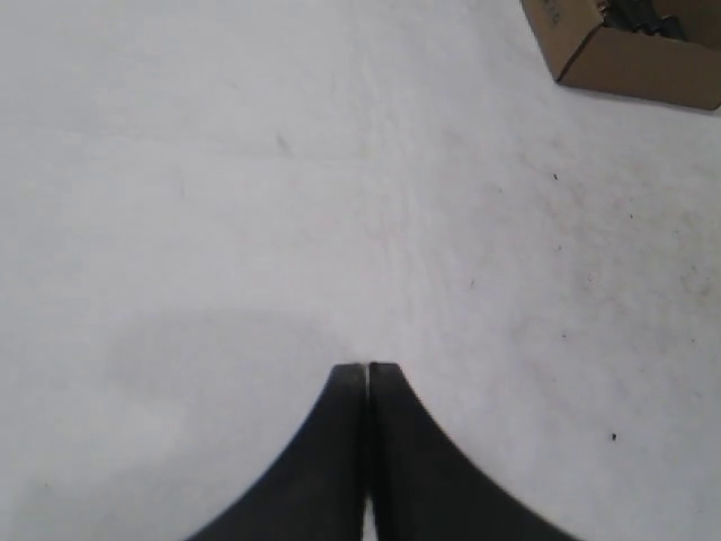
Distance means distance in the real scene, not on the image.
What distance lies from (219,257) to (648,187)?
0.274 m

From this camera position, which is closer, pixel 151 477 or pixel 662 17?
pixel 151 477

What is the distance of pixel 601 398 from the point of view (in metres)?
0.262

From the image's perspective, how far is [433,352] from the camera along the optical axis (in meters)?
0.251

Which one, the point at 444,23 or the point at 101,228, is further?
the point at 444,23

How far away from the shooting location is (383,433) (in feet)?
0.287

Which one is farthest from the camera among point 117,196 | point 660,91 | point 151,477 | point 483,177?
point 660,91

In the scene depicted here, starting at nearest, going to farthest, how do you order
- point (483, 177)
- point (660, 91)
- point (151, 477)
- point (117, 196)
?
point (151, 477) → point (117, 196) → point (483, 177) → point (660, 91)

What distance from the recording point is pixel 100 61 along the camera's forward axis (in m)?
0.290

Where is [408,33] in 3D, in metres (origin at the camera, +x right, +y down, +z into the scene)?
(0.032, -0.145, 0.381)

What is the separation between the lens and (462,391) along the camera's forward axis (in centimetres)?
24.5

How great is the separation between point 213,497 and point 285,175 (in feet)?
0.497

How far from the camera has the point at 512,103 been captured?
0.368 metres

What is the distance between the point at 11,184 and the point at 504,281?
0.755 feet

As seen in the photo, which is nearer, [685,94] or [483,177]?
[483,177]

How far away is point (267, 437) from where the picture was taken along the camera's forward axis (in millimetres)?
211

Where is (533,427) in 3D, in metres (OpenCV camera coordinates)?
(0.075, 0.079, 0.243)

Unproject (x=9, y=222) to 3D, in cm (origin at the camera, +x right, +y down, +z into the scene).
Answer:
(-14.3, -1.0, 22.8)

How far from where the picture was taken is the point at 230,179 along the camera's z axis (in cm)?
27.1

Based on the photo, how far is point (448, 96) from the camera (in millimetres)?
355

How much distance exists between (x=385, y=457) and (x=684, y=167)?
0.379 meters

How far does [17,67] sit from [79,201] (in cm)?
8.7

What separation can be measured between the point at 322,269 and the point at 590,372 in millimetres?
137
